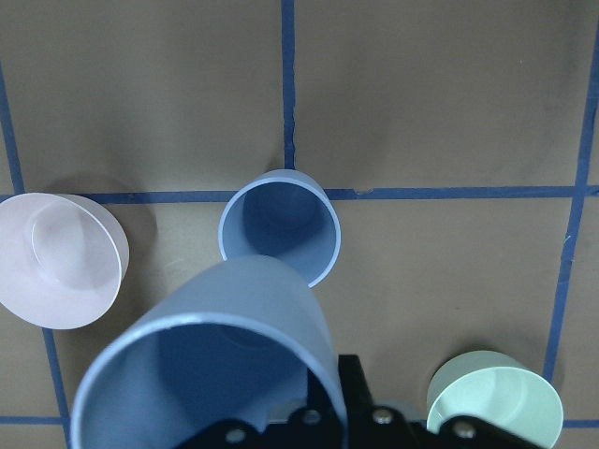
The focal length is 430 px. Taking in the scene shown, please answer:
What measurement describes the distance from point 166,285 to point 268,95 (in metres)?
0.192

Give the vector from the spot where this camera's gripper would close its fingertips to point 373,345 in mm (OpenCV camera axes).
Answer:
(56, 54, 246)

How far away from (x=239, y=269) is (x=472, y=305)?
0.282 meters

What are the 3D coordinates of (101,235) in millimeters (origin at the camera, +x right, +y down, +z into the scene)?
(-174, 8, 380)

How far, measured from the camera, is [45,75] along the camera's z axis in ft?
1.154

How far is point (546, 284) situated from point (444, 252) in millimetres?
98

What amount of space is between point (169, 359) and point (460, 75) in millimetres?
294

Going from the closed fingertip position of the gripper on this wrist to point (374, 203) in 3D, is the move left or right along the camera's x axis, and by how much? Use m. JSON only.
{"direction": "right", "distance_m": 0.051}

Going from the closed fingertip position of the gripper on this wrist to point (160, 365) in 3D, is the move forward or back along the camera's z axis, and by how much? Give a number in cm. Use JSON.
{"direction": "forward", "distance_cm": 2.6}

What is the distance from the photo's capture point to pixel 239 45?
339 millimetres

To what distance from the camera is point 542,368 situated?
1.349ft

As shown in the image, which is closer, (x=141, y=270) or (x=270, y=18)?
(x=270, y=18)

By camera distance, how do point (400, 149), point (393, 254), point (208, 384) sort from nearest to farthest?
point (208, 384) → point (400, 149) → point (393, 254)

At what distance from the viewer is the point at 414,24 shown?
331 mm

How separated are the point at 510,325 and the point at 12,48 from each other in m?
0.488

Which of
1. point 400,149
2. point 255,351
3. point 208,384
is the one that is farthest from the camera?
point 400,149

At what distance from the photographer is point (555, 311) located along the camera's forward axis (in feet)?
1.292

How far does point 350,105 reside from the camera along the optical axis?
349 millimetres

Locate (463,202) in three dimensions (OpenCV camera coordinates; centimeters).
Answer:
(13.8, -2.0, 36.8)

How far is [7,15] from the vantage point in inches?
13.39

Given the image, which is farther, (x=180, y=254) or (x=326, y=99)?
(x=180, y=254)

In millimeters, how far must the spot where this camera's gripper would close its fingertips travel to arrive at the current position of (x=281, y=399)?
47

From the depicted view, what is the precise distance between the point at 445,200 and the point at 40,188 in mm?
350

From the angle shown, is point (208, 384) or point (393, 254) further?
point (393, 254)

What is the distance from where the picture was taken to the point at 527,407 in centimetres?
40.8

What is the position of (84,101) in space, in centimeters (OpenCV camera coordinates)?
(-17.7, -10.2, 35.6)

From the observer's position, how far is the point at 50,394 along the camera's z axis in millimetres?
427
